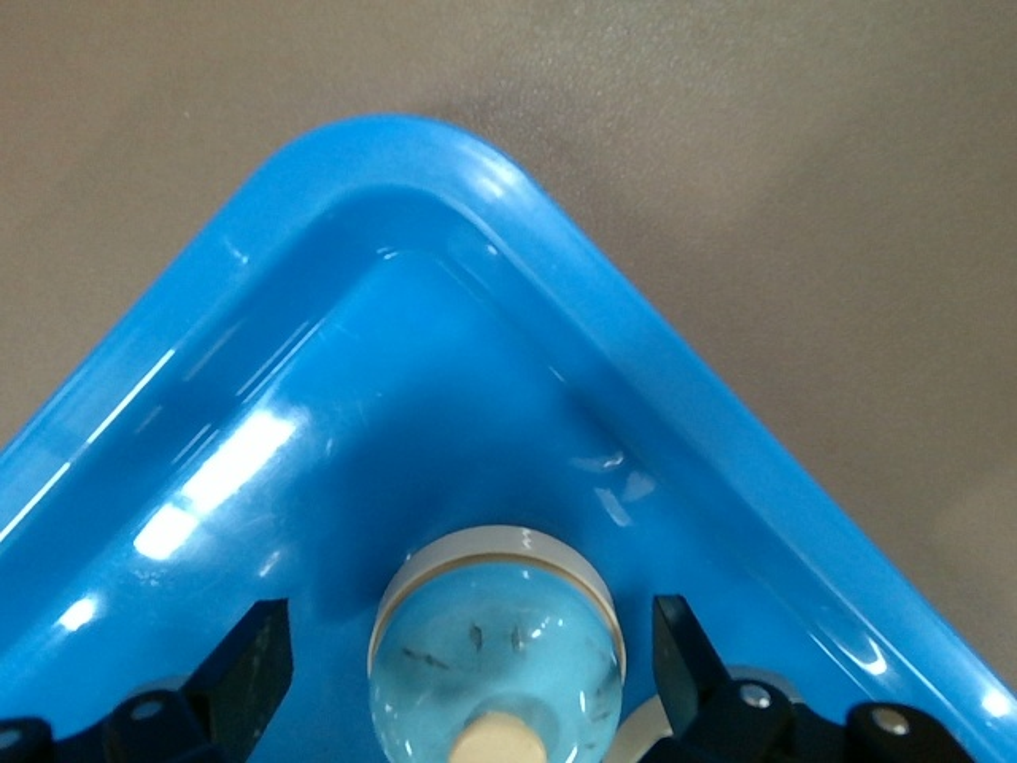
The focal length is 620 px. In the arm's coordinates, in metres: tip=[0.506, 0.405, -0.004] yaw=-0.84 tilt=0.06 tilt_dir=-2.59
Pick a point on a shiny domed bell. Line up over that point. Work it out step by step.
Shiny domed bell: at (496, 649)
Where the gripper would land: (471, 607)
Gap right in the picture ≈ 0.007 m
Gap up in the picture ≈ 0.011 m (as if seen from straight overhead; perspective puts the point's pixel below the landing spot)
Picture right, in the arm's axes = (cos(yaw), sin(yaw)) = (cos(-0.84), sin(-0.84)) = (0.667, -0.745)
Picture up, in the arm's axes = (-sin(yaw), cos(yaw)) = (0.745, 0.667)
Move = gap right × picture right + gap up × picture up = 0.007 × (0.667, -0.745) + 0.011 × (0.745, 0.667) = (0.013, 0.002) m
New position = tip + move = (0.506, 0.405) + (0.013, 0.002) = (0.519, 0.407) m
Length of the move = √(0.013² + 0.002²) = 0.013 m
Lined up already (within 0.02 m)? 0.013 < 0.02, so yes
